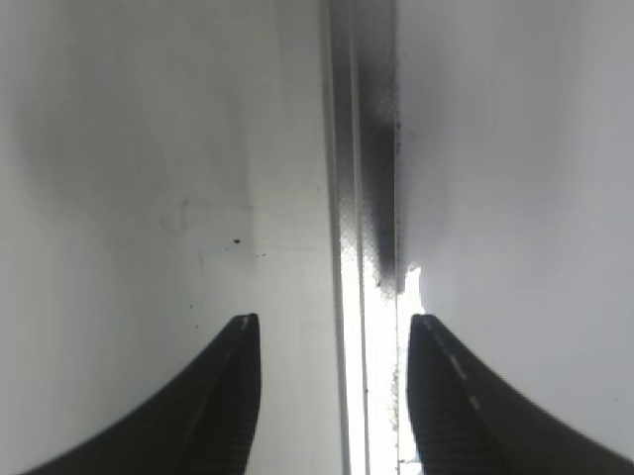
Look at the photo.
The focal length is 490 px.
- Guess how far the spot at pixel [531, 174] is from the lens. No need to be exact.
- 13 cm
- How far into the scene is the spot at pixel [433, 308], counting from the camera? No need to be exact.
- 14 cm
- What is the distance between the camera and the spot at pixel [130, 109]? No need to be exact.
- 13 cm
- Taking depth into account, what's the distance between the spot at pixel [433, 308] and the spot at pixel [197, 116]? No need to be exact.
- 8 cm
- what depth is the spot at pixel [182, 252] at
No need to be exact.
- 14 cm
